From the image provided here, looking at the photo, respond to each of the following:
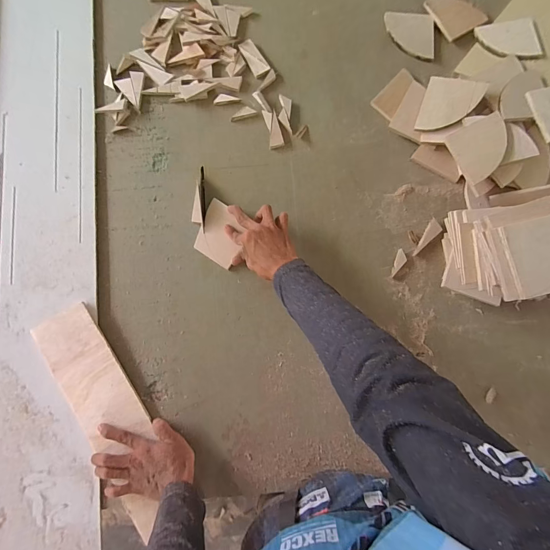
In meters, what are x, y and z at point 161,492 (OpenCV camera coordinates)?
(-0.180, 0.345, 0.502)

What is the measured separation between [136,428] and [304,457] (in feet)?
0.961

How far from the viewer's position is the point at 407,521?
28.4 centimetres

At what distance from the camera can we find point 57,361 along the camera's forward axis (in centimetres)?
54.6

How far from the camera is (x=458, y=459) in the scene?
0.250m

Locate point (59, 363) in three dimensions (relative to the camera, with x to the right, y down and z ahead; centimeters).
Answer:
(-37.2, 15.3, 54.6)

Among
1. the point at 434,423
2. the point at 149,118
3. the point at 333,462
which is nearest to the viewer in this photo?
the point at 434,423

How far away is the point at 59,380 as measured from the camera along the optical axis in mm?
545

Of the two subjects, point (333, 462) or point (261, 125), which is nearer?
point (333, 462)

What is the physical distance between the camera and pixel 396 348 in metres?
0.357

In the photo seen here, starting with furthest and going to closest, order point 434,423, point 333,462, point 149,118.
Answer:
1. point 149,118
2. point 333,462
3. point 434,423

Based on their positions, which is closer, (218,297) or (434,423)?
(434,423)

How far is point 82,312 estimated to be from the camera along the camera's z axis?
0.560m

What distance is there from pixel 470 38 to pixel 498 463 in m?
0.779

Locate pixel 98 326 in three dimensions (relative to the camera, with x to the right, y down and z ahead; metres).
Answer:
(-0.313, 0.092, 0.563)

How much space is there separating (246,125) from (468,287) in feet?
1.630

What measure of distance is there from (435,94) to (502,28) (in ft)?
0.718

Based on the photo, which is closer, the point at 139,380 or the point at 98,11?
the point at 139,380

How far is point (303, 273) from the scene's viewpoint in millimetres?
482

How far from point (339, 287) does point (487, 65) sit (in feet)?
1.663

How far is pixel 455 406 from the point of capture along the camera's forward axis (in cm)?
29.0

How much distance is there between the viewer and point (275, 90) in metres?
0.637

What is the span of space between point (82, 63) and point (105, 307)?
1.573 ft
